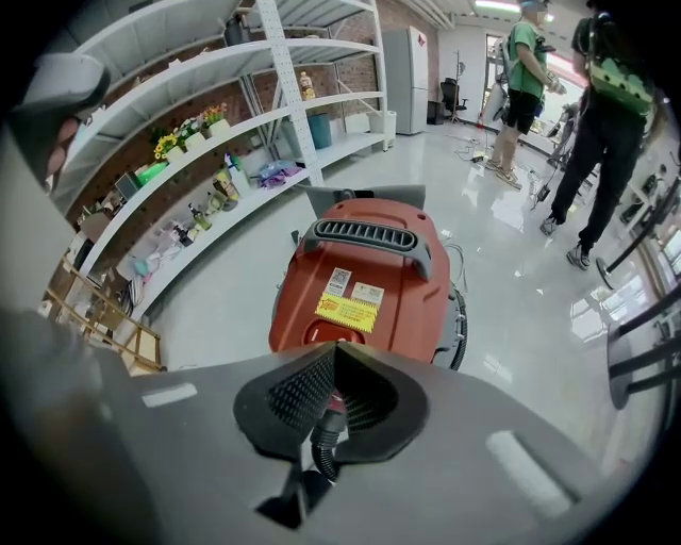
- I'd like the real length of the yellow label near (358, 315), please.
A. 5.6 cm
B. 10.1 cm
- A
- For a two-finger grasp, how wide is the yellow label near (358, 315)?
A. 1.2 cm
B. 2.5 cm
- B
